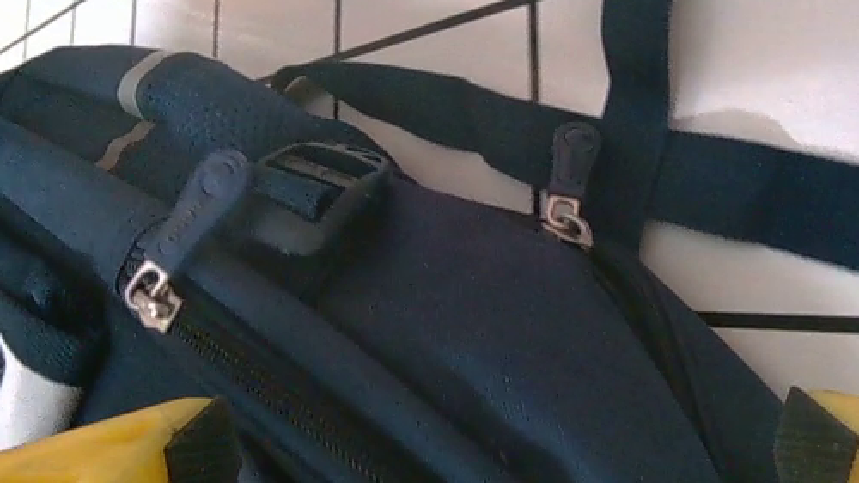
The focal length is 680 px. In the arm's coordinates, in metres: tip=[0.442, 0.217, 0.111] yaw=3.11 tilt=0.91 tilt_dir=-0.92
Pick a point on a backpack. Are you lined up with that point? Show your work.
Backpack: pixel (459, 348)
Spot straight below the gripper: (737, 378)
Error right in the image ≈ -0.047 m
Error up in the image ≈ 0.009 m
Image right, in the arm's axes = (cos(yaw), sin(yaw)) = (cos(3.11), sin(3.11)) = (-1.000, 0.032)
Image up, in the arm's axes = (-sin(yaw), cos(yaw)) = (-0.032, -1.000)
Move = error right × image right + error up × image up = -0.047 × (-1.000, 0.032) + 0.009 × (-0.032, -1.000) = (0.047, -0.011) m
Goal = tip + move = (0.442, 0.217) + (0.047, -0.011) = (0.489, 0.206) m
Length of the move = √(0.047² + (-0.011)²) = 0.048 m
Lined up (within 0.02 m)? 0.048 ≥ 0.02, so no
